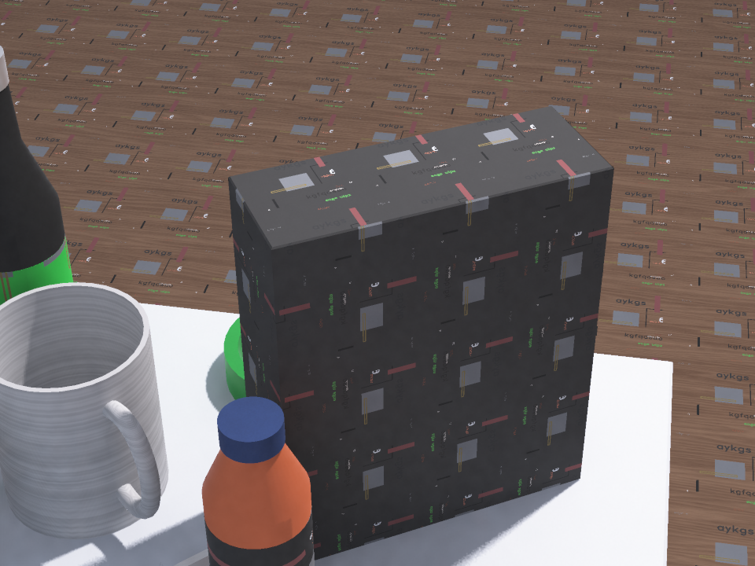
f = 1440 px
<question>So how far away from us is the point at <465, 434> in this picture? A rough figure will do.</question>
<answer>It's 752 mm away.</answer>
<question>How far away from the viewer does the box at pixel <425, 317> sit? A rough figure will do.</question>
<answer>Its depth is about 693 mm.</answer>
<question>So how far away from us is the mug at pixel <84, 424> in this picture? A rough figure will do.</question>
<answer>729 mm or so.</answer>
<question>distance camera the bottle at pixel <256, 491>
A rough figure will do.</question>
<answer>It's 645 mm away.</answer>
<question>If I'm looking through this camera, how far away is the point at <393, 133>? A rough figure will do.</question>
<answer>About 2727 mm.</answer>
